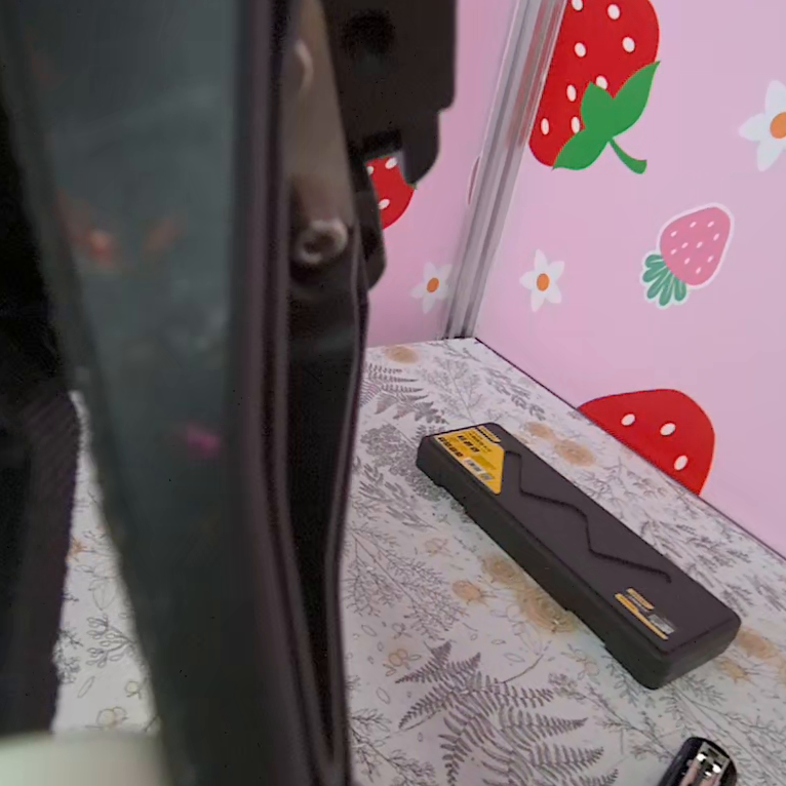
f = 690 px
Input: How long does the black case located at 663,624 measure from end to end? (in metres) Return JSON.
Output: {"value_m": 0.246}
